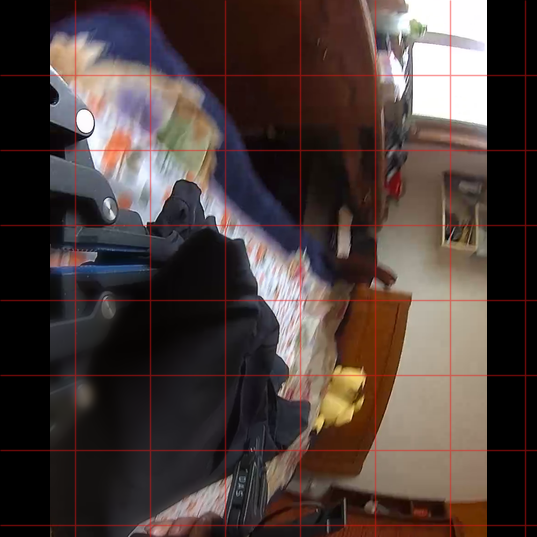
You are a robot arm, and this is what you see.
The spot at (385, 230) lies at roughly 1.98 metres from the camera.
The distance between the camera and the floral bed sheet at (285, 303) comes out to 0.80 metres.
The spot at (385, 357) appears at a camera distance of 1.77 metres.
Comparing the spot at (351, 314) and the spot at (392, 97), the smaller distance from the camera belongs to the spot at (392, 97).
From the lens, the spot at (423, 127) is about 1.35 metres away.
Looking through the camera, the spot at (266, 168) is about 1.27 metres away.
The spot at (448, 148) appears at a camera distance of 1.36 metres.
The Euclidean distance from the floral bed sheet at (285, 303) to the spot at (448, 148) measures 1.46 metres.
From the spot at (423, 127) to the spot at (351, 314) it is 1.28 metres.
